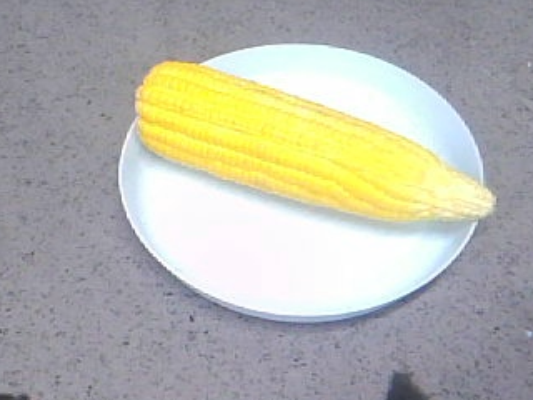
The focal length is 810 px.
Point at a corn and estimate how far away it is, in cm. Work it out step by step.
Position in the image: (244, 130)
Edges: (137, 96), (487, 213)
Size in pixels = √((487 − 137)² + (213 − 96)²) = 369 px
Actual size ≈ 17.7 cm
Distance = focal length × actual size / size in pixels = 810 × 17.7 / 369 = 38.9 cm
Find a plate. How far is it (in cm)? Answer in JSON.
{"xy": [265, 255], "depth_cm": 40.0}
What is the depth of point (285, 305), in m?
0.380
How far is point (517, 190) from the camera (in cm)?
42.5
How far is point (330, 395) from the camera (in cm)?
36.0
